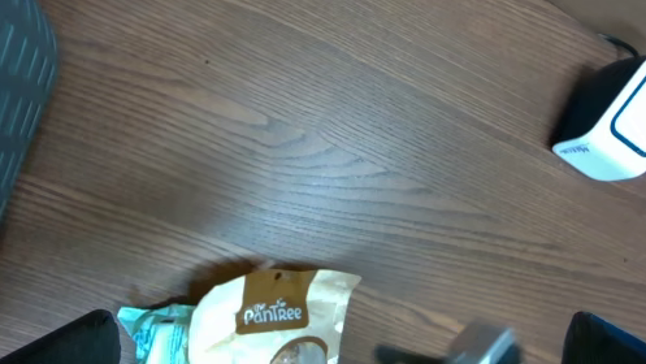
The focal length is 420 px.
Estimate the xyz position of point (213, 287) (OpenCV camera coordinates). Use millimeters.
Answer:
(-100, 98, 391)

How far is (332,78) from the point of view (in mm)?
415

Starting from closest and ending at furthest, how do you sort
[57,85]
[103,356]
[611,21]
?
[103,356]
[57,85]
[611,21]

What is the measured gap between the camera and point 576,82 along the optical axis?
1.619 ft

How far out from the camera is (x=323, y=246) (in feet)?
1.370

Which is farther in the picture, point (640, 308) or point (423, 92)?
point (640, 308)

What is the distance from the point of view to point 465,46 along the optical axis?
453 mm

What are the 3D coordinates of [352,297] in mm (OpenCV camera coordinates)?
(31, 117, 428)

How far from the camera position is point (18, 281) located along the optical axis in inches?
13.79

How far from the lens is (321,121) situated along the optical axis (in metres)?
0.414

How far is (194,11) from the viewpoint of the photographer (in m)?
0.380

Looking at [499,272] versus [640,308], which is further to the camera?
[640,308]

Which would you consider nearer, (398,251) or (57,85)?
(57,85)

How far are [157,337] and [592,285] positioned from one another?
49.8 cm

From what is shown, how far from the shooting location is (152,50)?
0.372 metres

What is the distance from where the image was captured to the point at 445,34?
0.446 meters

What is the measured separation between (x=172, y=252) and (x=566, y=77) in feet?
1.559

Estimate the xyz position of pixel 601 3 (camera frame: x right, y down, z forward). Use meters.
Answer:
(0.303, -0.195, 0.447)

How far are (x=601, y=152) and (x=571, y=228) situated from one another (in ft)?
0.359

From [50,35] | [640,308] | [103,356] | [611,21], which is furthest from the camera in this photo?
[640,308]

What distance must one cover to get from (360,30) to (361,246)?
217 millimetres

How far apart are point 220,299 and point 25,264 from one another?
16.1cm

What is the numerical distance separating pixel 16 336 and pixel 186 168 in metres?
0.194
